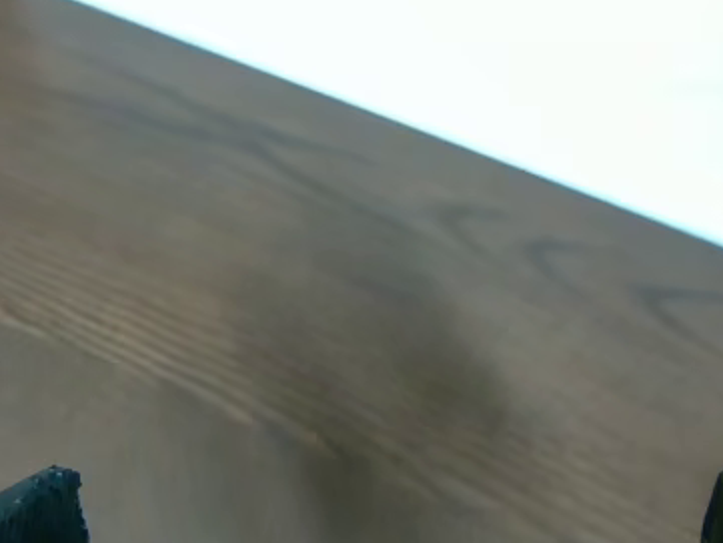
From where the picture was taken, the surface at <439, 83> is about 24.4 inches away.
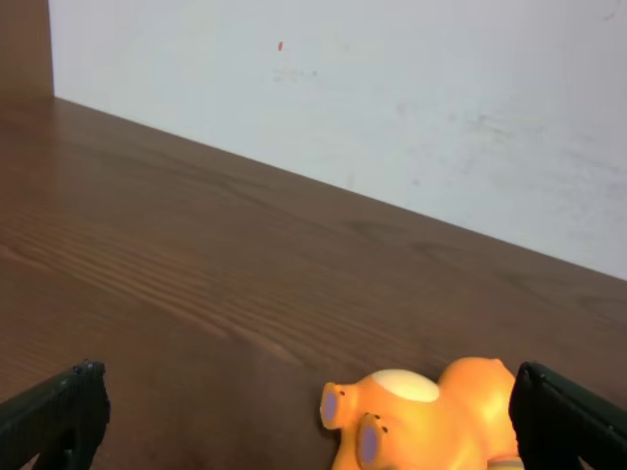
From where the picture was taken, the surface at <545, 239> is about 23.2 inches away.
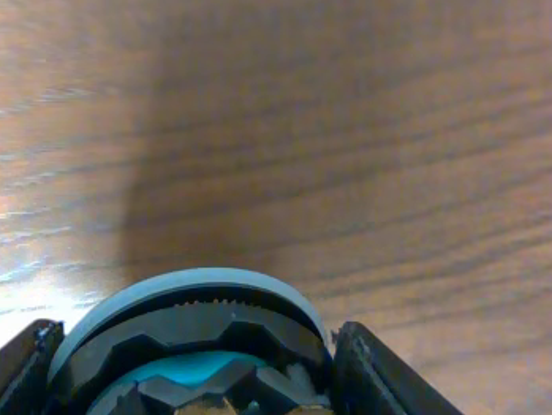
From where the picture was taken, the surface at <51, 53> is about 4.7 inches away.
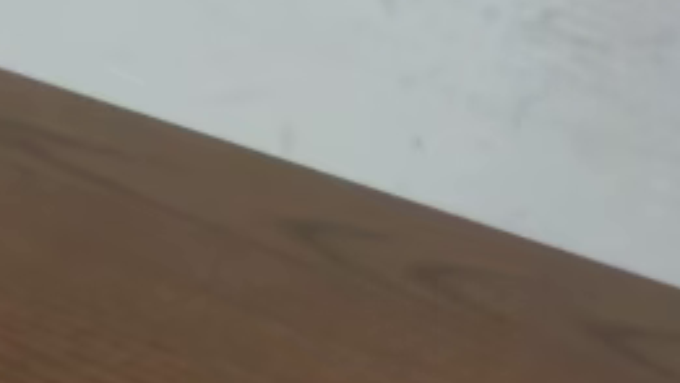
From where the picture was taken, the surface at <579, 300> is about 22.5 inches away.
